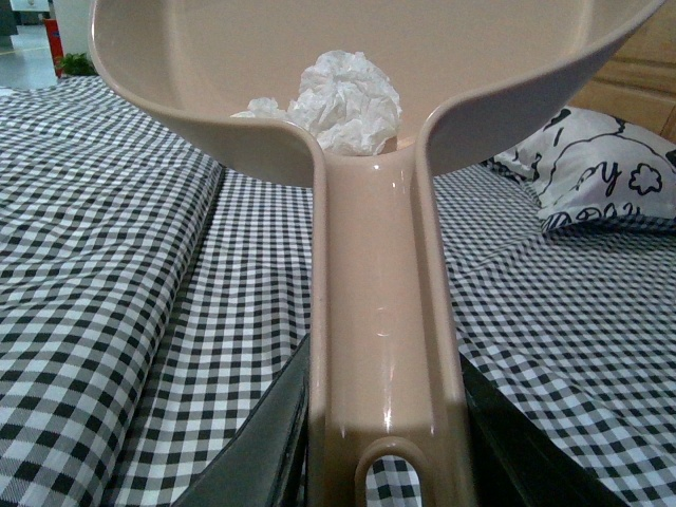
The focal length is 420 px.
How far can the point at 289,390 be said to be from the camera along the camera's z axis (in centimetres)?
7.7

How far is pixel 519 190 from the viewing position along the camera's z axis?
40.55 inches

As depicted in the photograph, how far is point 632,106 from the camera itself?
1038 mm

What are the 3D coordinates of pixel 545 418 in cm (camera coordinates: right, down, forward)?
(20.5, 15.7, 41.2)

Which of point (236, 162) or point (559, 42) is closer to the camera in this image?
point (236, 162)

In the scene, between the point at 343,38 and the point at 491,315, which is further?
the point at 491,315

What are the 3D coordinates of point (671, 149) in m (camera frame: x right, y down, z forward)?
(0.661, -0.218, 0.827)

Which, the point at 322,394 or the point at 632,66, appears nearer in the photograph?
the point at 322,394

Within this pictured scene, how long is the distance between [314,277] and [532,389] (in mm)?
438

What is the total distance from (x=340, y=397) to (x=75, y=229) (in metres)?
0.527

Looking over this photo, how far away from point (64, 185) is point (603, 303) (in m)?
0.783

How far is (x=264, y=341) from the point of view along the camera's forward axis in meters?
0.463

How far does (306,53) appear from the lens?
198mm

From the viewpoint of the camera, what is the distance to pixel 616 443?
15.42 inches

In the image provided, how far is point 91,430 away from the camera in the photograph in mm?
281

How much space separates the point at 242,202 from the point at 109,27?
2.106 feet

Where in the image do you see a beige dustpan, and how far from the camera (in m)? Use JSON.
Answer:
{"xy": [380, 316], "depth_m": 0.095}

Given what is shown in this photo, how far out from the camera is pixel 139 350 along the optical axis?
0.360 meters
